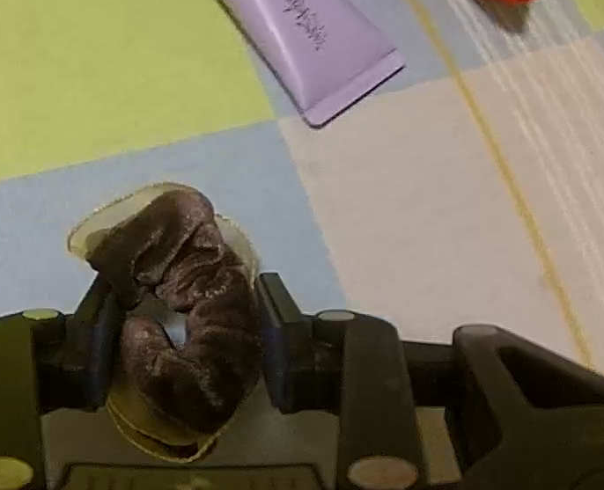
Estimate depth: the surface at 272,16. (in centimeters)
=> Roughly 21.2 cm from the viewpoint.
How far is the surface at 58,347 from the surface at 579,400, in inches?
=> About 3.1 in, straight-line.
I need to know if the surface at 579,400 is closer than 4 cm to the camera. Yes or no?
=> No.
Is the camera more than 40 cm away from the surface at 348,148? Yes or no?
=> No.
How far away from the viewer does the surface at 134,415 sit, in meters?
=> The depth is 0.130 m.
